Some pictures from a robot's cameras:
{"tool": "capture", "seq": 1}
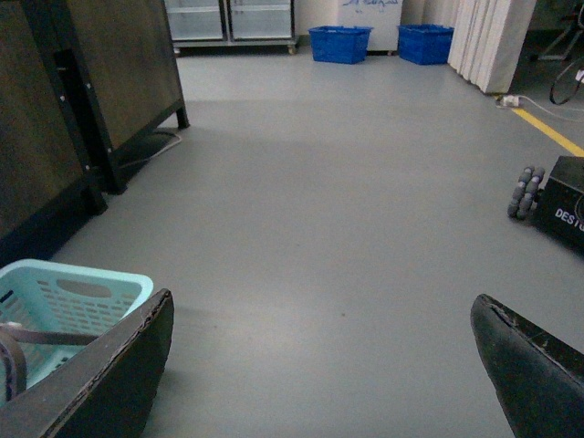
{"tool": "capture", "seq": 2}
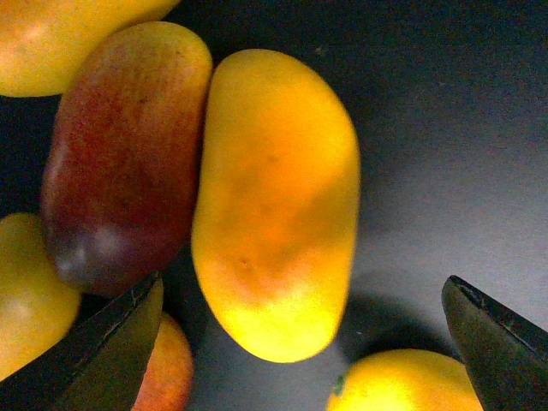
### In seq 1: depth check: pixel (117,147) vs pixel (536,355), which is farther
Pixel (117,147)

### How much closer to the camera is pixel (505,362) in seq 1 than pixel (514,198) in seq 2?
5.9 cm

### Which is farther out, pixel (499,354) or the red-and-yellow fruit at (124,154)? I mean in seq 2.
The red-and-yellow fruit at (124,154)

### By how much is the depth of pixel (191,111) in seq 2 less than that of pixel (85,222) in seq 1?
95.8 cm

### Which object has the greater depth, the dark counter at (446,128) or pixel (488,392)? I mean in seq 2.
The dark counter at (446,128)

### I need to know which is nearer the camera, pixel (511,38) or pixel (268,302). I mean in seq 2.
Pixel (268,302)

